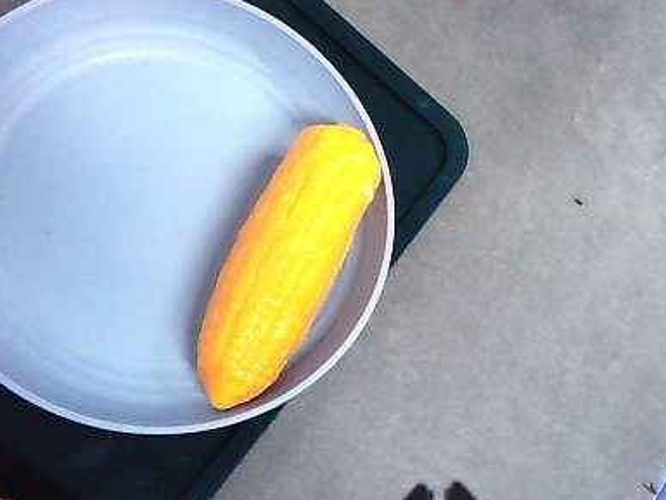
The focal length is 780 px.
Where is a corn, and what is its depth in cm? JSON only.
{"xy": [289, 263], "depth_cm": 34.0}
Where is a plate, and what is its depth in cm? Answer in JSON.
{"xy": [64, 177], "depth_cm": 36.1}
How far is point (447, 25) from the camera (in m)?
0.440
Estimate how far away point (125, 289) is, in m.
0.360
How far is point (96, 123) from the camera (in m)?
0.368
